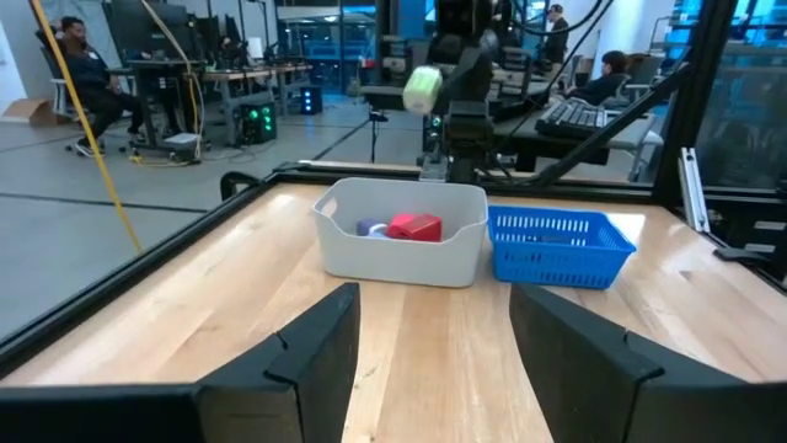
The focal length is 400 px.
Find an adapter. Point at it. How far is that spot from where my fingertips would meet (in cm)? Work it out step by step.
Where the fingertips would meet: at (433, 295), depth: about 11.0 cm
Adapter: at (422, 90), depth: about 40.3 cm
Ahead = object depth - fingertip depth = 40.3 - 11.0 = 29.3 cm
Right of the fingertips: about 1.6 cm
Down from the fingertips: about -15.6 cm
Straight-line distance = sqrt(ahead^2 + right^2 + down^2) = sqrt(29.3^2 + 1.6^2 + (-15.6)^2) = 33.2 cm
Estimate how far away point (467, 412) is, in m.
0.29
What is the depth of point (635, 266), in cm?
50.1
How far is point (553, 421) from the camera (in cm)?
8.4
